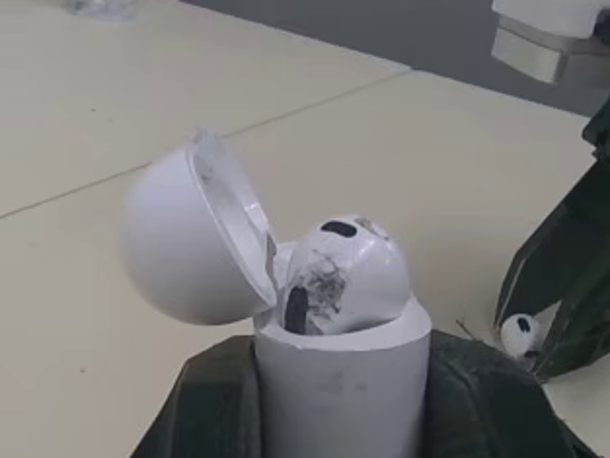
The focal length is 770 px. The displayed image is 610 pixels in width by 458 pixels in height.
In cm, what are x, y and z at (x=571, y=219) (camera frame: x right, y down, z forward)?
(8.5, -0.3, 25.0)

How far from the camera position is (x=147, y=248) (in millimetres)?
83

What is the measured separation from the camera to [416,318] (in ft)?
0.274

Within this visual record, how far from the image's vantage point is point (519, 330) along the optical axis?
25.3 cm

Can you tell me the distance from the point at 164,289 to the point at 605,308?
18.4 centimetres

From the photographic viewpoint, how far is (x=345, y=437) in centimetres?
8.0

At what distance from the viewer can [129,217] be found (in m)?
0.084

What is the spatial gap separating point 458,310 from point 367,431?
229mm

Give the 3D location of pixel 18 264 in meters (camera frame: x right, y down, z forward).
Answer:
(-0.110, 0.014, 0.291)

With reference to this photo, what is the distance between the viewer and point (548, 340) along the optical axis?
0.246m

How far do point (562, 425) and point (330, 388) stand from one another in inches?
0.90

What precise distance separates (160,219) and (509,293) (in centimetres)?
19.5

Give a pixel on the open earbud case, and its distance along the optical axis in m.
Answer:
(334, 416), 0.080 m

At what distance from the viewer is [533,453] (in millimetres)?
67

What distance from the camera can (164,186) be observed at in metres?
0.083
